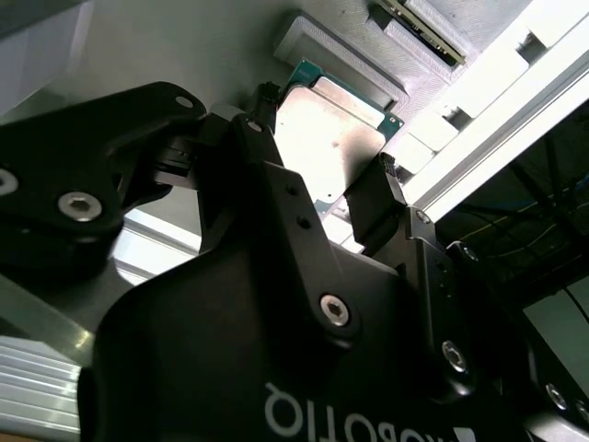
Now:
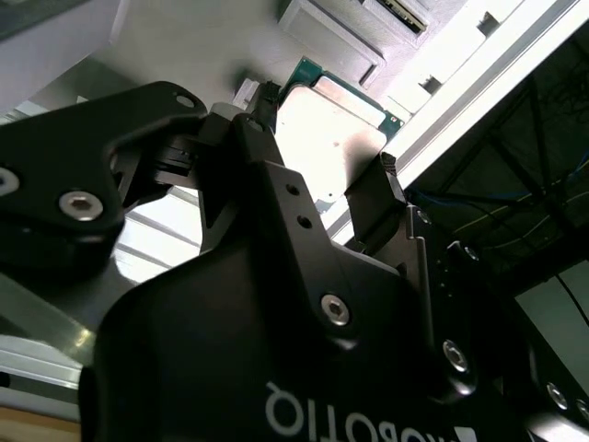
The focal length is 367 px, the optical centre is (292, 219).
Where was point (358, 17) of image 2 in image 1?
[375, 42]
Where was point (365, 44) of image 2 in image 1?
[383, 75]
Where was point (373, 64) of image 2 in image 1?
[393, 100]
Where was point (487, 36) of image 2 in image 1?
[530, 63]
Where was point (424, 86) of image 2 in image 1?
[450, 119]
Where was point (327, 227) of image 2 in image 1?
hidden
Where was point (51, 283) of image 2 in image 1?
on the gripper
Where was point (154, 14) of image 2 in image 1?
[121, 37]
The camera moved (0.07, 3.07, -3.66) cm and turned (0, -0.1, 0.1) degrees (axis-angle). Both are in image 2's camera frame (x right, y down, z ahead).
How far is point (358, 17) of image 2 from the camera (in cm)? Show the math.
Match in image 1: (375, 42)
Lens distortion: small
Corrected for the turn = (375, 42) rotated by (0, 0.1, -0.1) degrees = (375, 42)
Disparity in y = 42 - 17 = 25 px
Pixels from centre = 42 - 219 = -177 px
Depth = (focal length × move down - pixels from centre × move ahead) / disparity = (367 × 3.07 - (-177) × (-3.66)) / 25 = (1126.69 - 647.82) / 25 = 478.87 / 25 = 19.2 cm
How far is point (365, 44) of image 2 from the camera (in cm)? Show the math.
Match in image 1: (383, 75)
Lens distortion: small
Corrected for the turn = (383, 75) rotated by (0, 0.1, -0.1) degrees = (383, 75)
Disparity in y = 75 - 44 = 31 px
Pixels from centre = 75 - 219 = -144 px
Depth = (focal length × move down - pixels from centre × move ahead) / disparity = (367 × 3.07 - (-144) × (-3.66)) / 31 = (1126.69 - 527.04) / 31 = 599.65 / 31 = 19.3 cm
